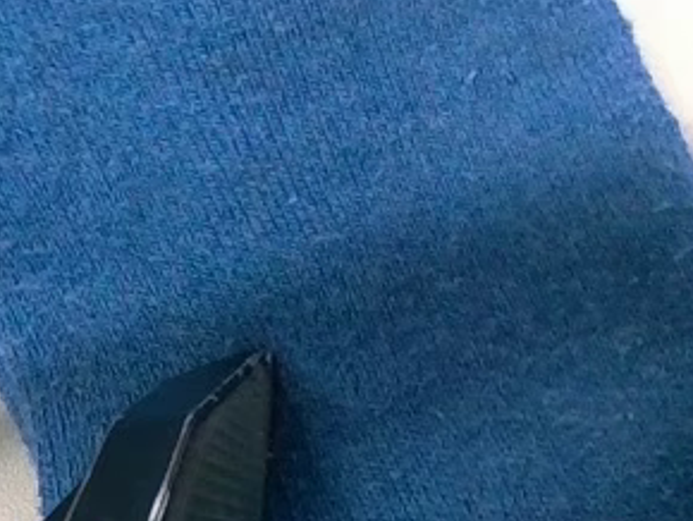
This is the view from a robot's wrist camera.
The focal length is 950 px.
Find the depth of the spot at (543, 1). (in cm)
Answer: Its depth is about 10.6 cm.
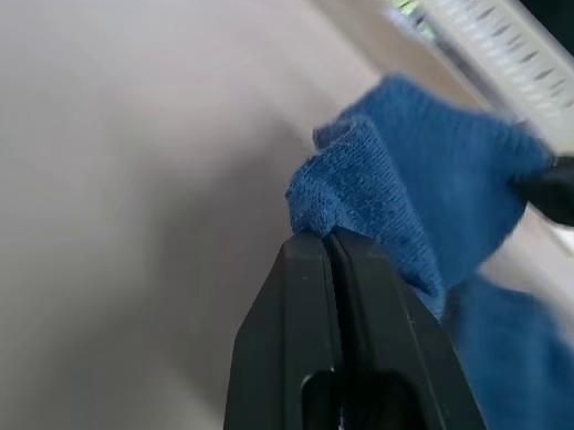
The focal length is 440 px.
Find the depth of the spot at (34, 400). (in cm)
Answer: Its depth is about 7.9 cm.
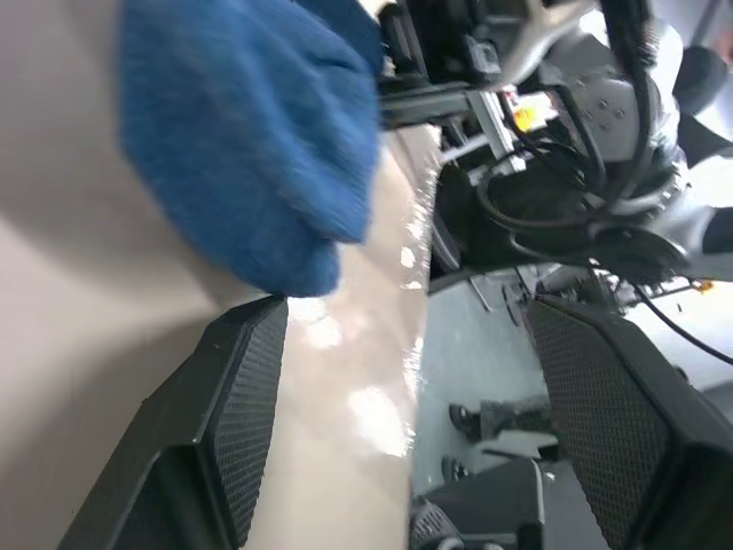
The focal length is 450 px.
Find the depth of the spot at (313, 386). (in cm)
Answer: Its depth is about 11.6 cm.
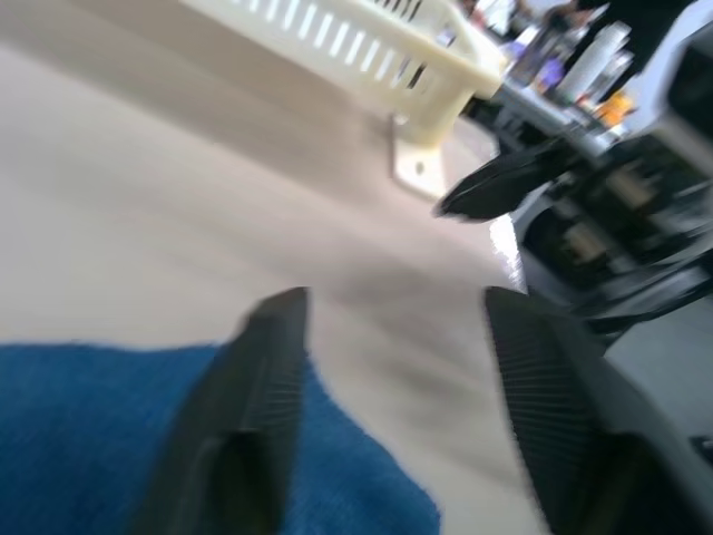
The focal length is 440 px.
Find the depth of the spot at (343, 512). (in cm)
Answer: Its depth is about 12.9 cm.
